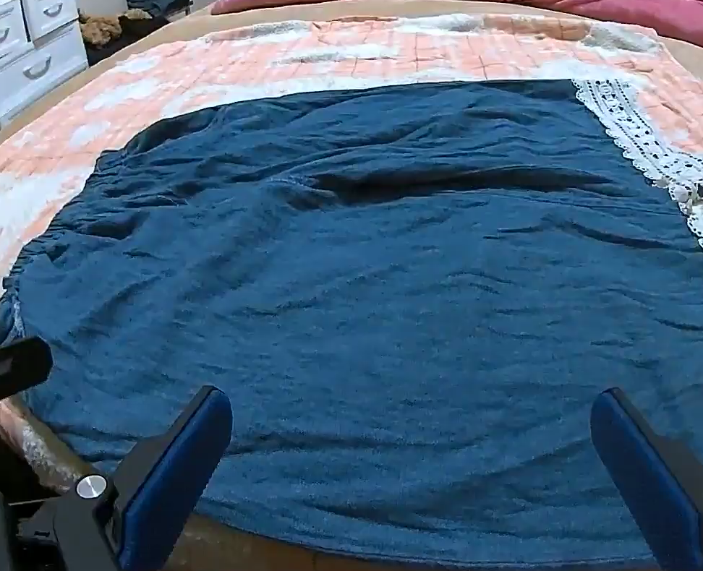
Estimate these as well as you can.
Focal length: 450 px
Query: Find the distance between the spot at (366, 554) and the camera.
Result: I'd estimate 13.9 centimetres.
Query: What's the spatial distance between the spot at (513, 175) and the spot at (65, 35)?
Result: approx 186.5 centimetres
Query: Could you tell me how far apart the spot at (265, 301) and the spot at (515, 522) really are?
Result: Roughly 14.9 centimetres.
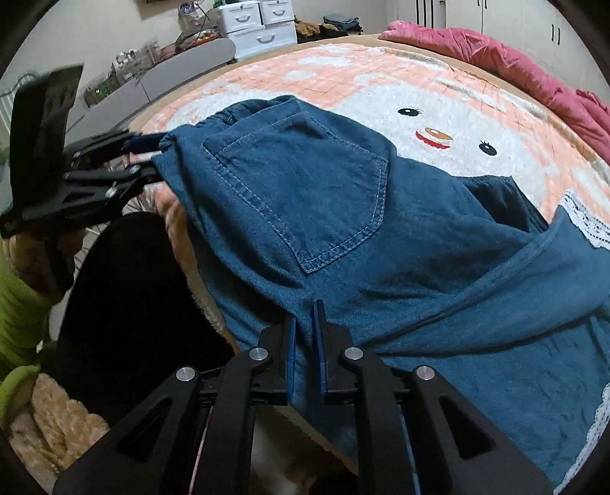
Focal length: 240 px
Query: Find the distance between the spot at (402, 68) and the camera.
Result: I'd estimate 36.2 centimetres.
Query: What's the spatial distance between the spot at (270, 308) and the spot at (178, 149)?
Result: approx 12.0 centimetres
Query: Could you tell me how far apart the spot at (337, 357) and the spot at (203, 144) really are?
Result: Roughly 14.5 centimetres.
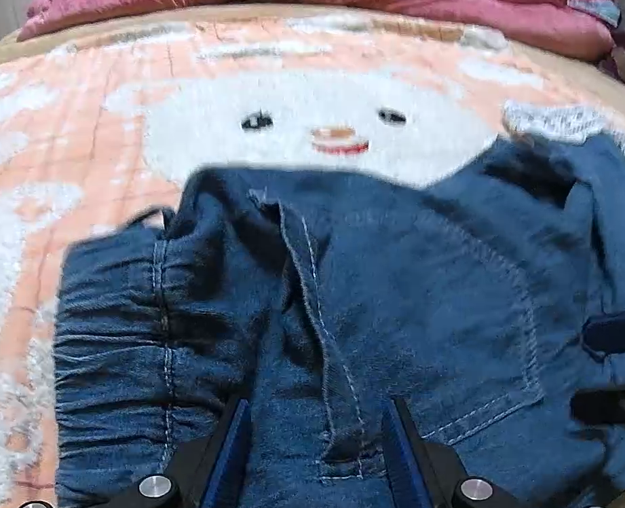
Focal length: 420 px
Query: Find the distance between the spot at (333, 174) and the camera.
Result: I'd estimate 19.0 centimetres.
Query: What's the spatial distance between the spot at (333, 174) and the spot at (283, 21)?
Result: approx 54.0 centimetres
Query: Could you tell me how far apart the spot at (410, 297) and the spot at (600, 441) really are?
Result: Roughly 9.4 centimetres.
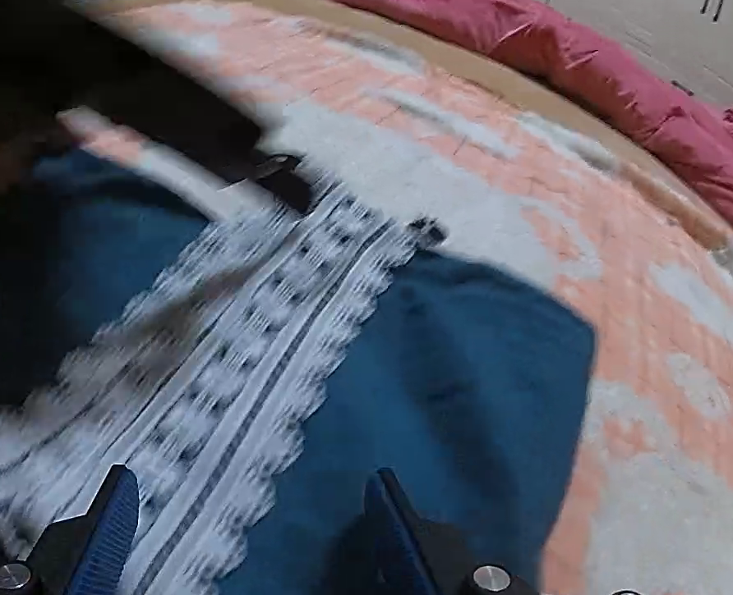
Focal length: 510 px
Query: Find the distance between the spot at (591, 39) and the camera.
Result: I'd estimate 86.2 centimetres.
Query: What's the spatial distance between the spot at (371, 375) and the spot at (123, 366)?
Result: approx 9.3 centimetres
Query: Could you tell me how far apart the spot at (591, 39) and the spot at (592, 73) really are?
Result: Roughly 8.8 centimetres.
